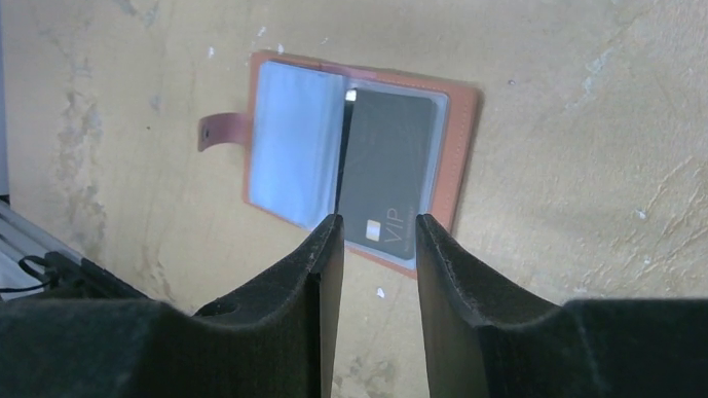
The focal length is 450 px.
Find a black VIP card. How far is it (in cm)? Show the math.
Pixel: (395, 117)
Opposite edges: (372, 248), (396, 94)
Size in pixels = √((396 - 372)² + (248 - 94)²) = 156 px
Actual size ≈ 8.6 cm
Distance = focal length × actual size / size in pixels = 450 × 8.6 / 156 = 24.8 cm
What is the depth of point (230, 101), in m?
0.318
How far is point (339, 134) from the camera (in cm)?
25.5
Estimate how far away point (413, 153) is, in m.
0.232
